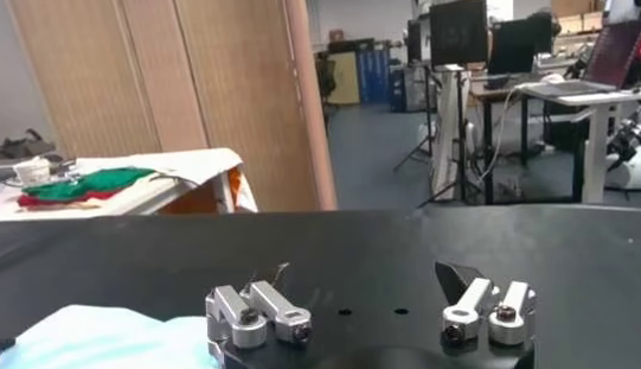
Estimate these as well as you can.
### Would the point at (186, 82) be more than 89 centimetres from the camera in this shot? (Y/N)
Y

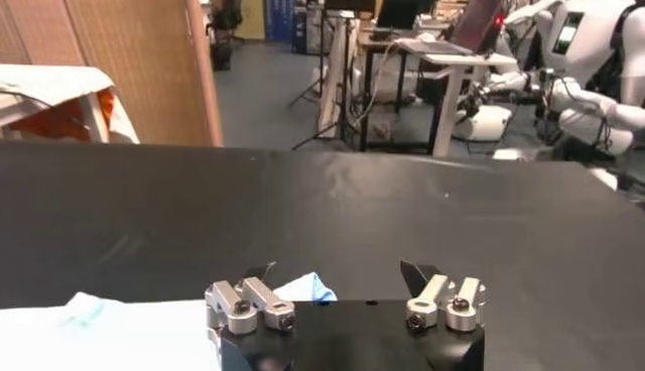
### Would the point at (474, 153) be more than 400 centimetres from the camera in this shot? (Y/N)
N

